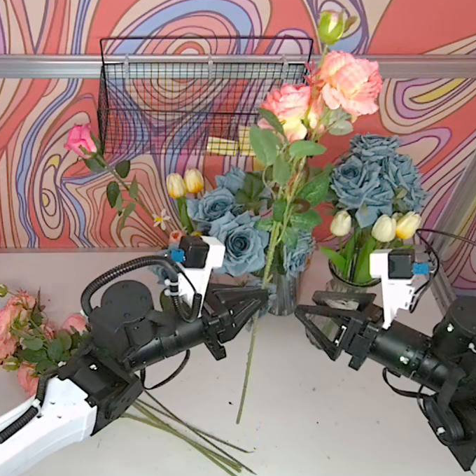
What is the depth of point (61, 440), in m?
0.535
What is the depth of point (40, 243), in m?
1.251
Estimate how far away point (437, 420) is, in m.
0.560
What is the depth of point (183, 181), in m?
0.924
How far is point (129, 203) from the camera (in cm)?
89.1
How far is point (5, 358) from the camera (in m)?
0.971
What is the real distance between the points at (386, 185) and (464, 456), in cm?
45.6
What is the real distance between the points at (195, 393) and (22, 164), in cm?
60.0
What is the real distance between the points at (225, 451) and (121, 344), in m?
0.444
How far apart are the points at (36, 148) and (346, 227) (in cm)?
63.7
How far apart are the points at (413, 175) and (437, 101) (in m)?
0.282
